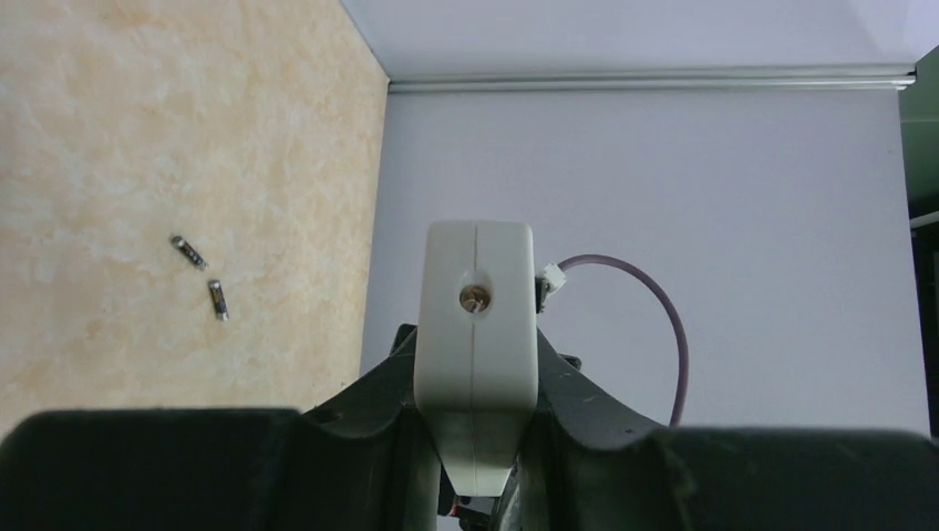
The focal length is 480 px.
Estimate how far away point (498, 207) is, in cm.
91.6
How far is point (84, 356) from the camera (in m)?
0.347
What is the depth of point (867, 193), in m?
0.820
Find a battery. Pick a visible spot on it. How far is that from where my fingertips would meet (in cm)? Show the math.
Where the fingertips would meet: at (477, 327), depth ≈ 14.9 cm
Battery: at (177, 240), depth ≈ 42.4 cm
Forward = object depth - fingertip depth = 42.4 - 14.9 = 27.5 cm
Right of the fingertips ≈ -26.8 cm
Down from the fingertips ≈ -4.2 cm
Straight-line distance = √(forward² + right² + down²) = √(27.5² + (-26.8)² + (-4.2)²) = 38.6 cm
